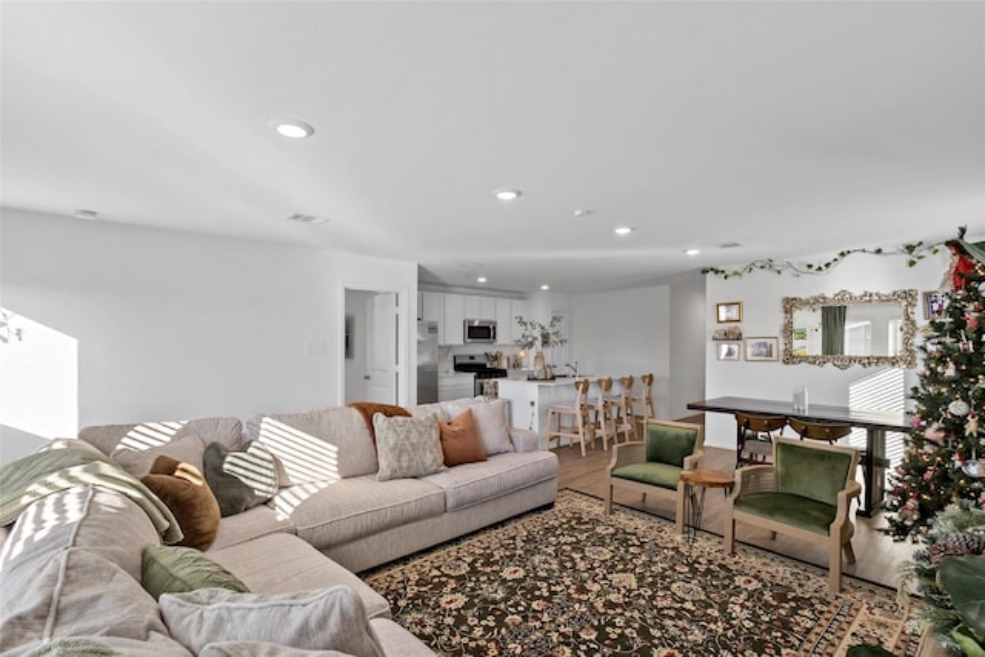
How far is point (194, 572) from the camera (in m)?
1.370
